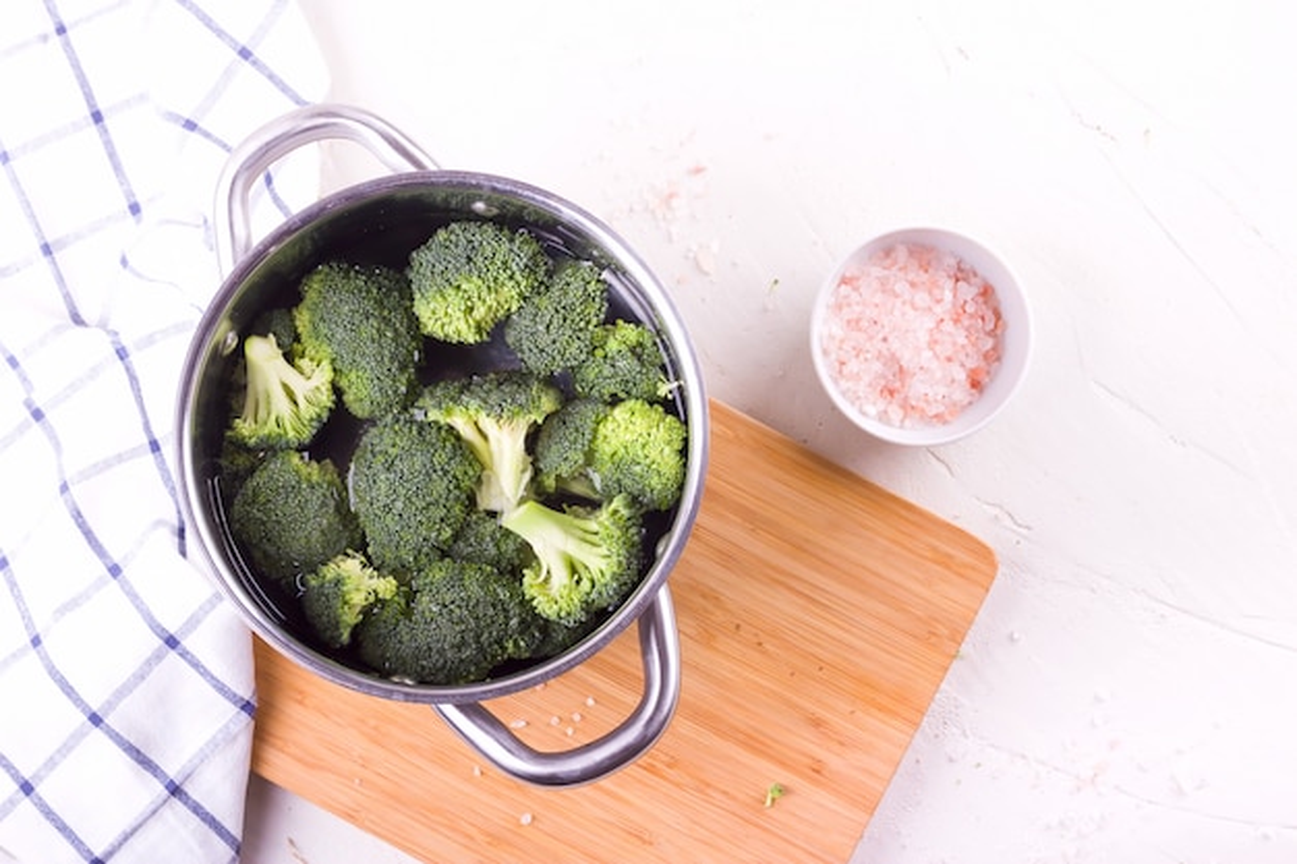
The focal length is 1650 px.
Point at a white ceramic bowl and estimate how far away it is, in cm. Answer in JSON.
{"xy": [989, 388], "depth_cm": 69.9}
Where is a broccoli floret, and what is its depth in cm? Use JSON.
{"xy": [450, 626], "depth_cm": 61.5}
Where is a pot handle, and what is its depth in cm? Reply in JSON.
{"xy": [603, 746], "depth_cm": 60.8}
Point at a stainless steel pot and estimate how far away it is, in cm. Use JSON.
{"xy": [394, 237], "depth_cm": 63.0}
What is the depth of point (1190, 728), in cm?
75.0
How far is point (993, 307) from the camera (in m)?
0.700
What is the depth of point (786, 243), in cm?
74.0
